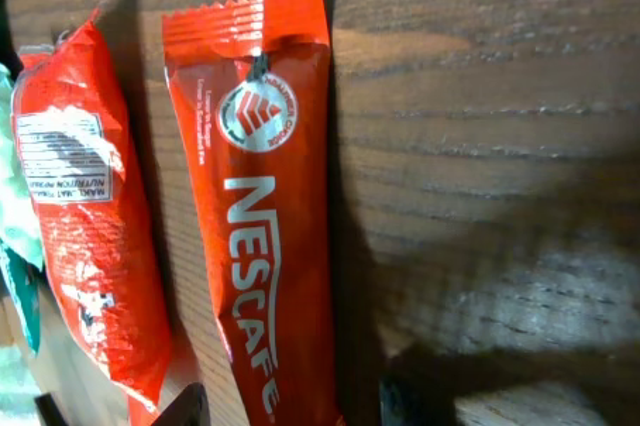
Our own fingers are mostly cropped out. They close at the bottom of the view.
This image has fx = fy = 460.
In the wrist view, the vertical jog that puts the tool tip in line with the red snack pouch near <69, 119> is five centimetres up.
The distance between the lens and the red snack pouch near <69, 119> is fifteen centimetres.
